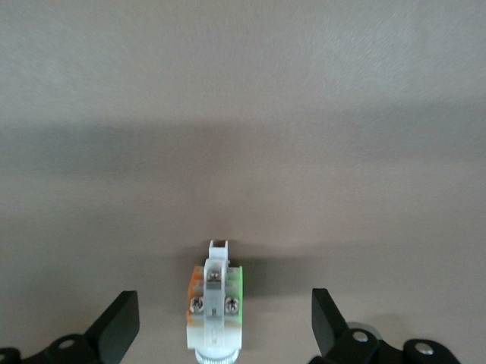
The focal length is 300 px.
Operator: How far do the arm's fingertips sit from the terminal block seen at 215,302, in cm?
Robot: 1.1 centimeters
